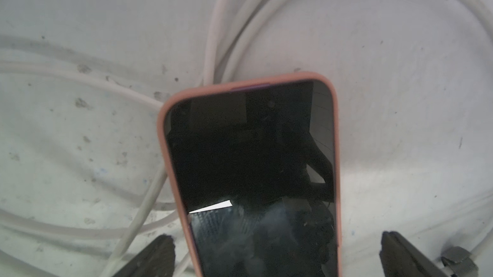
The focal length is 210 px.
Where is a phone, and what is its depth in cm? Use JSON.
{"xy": [249, 136], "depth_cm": 8.7}
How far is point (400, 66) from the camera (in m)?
0.10
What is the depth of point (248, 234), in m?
0.10
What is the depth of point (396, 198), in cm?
12.7
